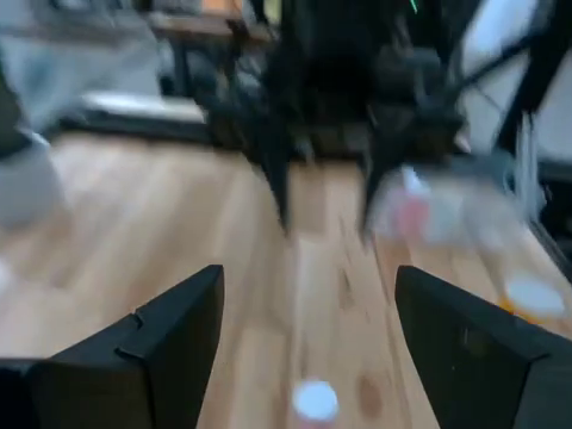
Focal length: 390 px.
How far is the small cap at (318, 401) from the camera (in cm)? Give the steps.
True size: about 3.6 cm
Edge pixels: (292, 401), (336, 401)
Apparent size = 336 - 292 = 44 px
Depth = focal length * true size / apparent size = 390 * 3.6 / 44 = 31.9 cm
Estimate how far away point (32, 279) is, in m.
0.39
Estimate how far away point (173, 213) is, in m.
0.50
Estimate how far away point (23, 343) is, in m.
0.33
